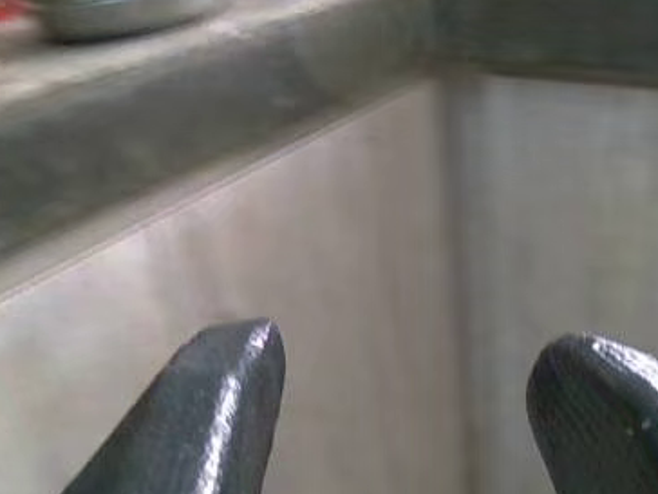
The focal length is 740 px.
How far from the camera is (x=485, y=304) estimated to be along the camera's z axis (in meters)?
0.799

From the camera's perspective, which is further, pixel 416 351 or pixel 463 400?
pixel 463 400

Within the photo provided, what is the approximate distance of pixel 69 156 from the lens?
16.19 inches

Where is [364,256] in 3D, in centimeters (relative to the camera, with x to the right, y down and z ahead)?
(3.1, 0.8, 63.2)

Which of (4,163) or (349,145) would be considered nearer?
(4,163)

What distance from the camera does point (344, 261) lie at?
2.013 feet

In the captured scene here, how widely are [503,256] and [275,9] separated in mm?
353

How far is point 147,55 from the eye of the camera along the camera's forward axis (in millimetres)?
457

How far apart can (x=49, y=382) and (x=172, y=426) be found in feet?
1.281

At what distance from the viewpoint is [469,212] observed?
74.6 cm

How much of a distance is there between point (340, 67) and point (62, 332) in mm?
279

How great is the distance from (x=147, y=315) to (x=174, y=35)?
0.187 m

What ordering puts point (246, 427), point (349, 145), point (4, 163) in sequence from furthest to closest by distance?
point (349, 145)
point (4, 163)
point (246, 427)

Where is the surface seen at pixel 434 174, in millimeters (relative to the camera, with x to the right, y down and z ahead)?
(99, -66, 688)

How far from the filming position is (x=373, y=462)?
2.371ft

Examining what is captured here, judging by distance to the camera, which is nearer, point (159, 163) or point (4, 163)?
point (4, 163)

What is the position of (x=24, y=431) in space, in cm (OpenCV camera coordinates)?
(-17.3, 10.6, 42.3)

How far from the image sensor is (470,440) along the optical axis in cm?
88.4

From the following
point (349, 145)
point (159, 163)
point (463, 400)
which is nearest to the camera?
point (159, 163)

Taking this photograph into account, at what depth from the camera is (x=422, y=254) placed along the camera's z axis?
2.308ft

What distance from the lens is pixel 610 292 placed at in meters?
0.688

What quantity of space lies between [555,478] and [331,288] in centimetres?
51.7

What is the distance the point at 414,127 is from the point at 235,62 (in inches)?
8.30
